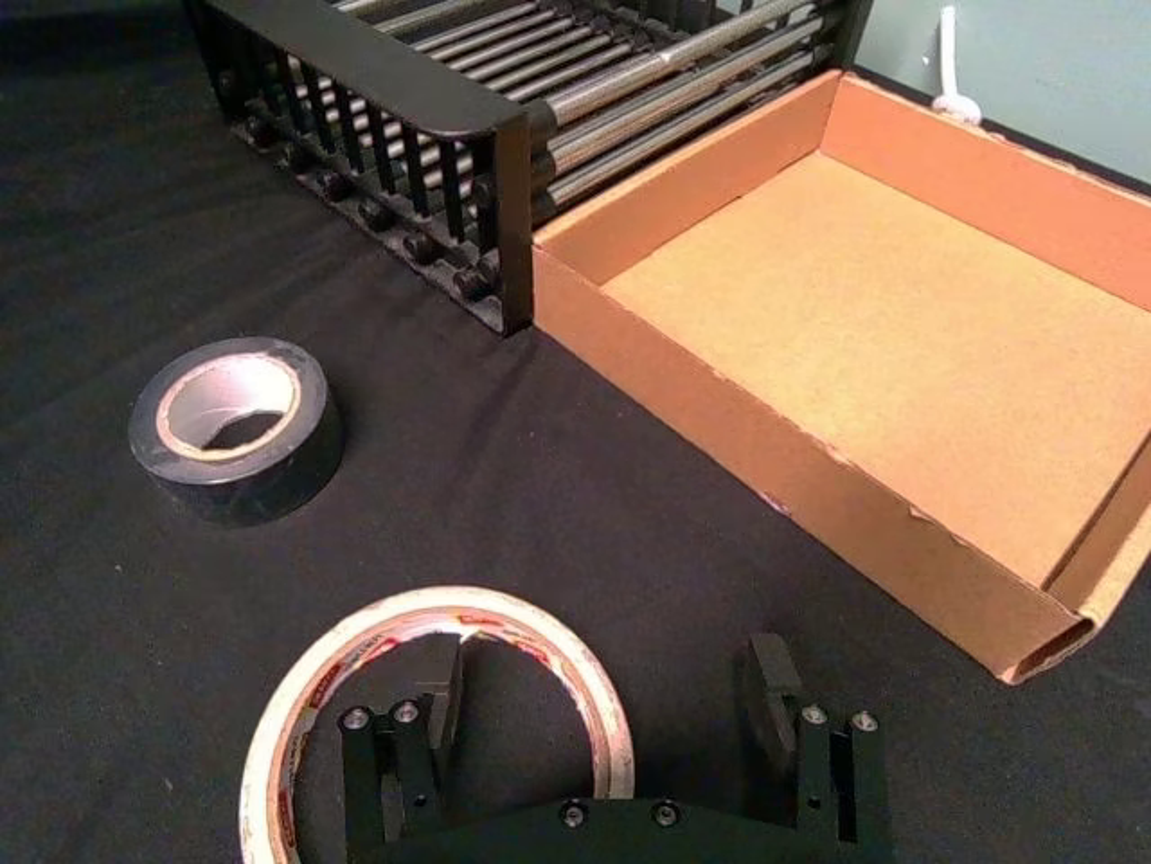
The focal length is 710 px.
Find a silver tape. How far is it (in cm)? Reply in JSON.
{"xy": [276, 483], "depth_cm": 21.0}
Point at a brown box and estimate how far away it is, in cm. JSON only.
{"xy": [792, 495], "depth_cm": 21.7}
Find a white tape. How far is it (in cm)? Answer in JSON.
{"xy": [472, 611], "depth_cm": 19.7}
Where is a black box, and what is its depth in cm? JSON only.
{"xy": [380, 94], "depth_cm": 21.3}
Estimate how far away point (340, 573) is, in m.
0.21
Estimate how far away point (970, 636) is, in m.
0.19
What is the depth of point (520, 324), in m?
0.27
